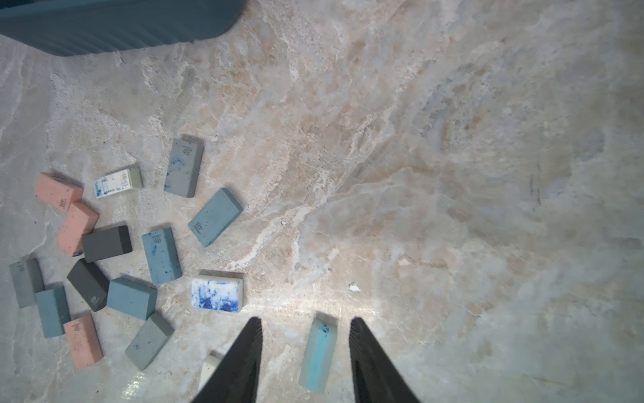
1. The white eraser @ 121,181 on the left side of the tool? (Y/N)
Y.
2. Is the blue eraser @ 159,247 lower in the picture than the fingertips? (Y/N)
N.
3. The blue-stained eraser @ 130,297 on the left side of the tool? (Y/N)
Y.
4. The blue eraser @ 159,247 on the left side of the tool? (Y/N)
Y.
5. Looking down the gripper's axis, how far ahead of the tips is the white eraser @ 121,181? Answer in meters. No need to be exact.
0.13
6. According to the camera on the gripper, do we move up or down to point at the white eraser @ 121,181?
up
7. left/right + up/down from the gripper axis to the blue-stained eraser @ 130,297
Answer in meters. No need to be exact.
left by 0.16 / down by 0.08
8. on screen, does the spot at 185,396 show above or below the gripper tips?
Below.
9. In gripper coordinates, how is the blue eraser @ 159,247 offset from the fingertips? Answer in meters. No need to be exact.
left by 0.13 / down by 0.04 / forward by 0.10
